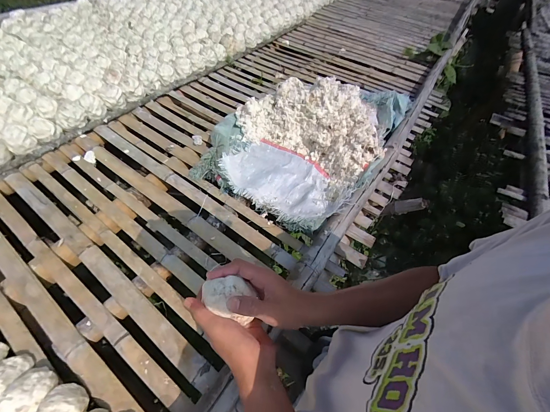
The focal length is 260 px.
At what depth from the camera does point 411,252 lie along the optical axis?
5.154ft

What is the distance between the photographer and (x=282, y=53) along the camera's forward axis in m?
1.59

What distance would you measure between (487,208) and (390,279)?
5.470 feet

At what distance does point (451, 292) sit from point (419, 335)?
4.6cm

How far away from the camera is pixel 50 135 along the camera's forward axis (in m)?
0.90

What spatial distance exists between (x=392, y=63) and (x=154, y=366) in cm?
178.1

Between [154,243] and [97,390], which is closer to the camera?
[97,390]

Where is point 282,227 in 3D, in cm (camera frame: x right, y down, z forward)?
(2.1, 6.2, 75.3)

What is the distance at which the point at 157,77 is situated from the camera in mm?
1146

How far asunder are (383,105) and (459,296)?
3.229 feet

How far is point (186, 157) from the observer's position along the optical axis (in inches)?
36.64

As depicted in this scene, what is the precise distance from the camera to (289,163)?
0.92 metres

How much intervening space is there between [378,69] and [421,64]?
0.29 metres

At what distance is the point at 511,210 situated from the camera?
0.98 meters

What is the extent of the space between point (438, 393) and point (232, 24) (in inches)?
74.33

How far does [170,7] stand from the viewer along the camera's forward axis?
1643 millimetres

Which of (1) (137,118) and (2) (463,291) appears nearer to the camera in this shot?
(2) (463,291)

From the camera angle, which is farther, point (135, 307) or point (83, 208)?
point (83, 208)

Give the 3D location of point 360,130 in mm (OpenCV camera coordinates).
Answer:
(284, -250, 879)

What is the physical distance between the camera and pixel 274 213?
0.76 metres

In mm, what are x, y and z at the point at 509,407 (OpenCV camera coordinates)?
(120, 103, 134)

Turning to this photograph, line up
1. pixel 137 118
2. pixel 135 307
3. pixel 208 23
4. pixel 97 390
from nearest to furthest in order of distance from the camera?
pixel 97 390 → pixel 135 307 → pixel 137 118 → pixel 208 23

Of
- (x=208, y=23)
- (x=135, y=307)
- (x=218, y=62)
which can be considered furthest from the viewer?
(x=208, y=23)
